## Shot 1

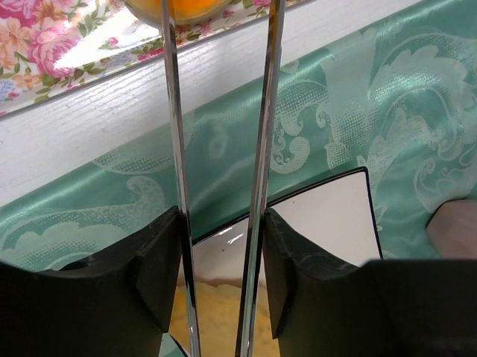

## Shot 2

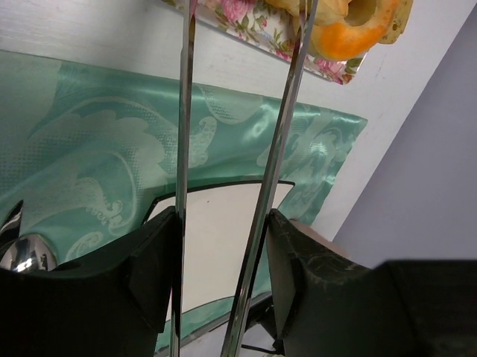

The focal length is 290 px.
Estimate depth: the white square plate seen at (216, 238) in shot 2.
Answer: 14.0 inches.
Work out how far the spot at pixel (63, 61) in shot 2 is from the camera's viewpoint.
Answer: 6.1 inches.
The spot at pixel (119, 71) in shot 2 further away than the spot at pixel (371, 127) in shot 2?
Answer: No.
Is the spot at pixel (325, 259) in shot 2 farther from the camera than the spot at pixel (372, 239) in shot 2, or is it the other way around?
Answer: The spot at pixel (372, 239) in shot 2.
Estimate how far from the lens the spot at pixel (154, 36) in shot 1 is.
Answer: 7.7 inches.
